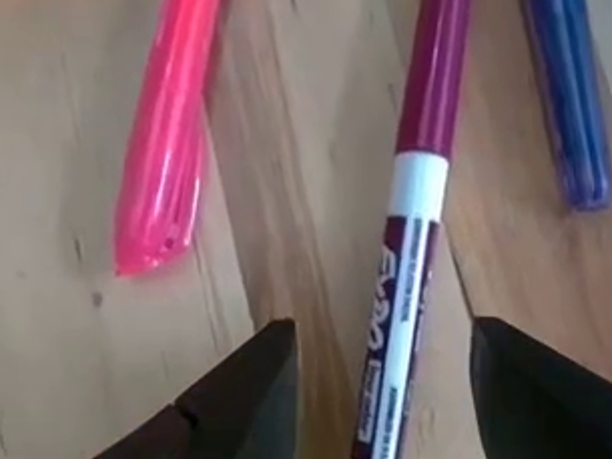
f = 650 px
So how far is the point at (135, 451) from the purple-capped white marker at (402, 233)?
0.077 meters
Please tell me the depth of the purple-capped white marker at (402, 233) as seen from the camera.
0.129 meters
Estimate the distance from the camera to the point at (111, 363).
0.136 meters
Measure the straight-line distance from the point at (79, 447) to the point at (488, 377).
0.086 meters
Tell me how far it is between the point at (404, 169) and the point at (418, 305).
0.028 meters
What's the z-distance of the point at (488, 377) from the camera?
0.093 meters
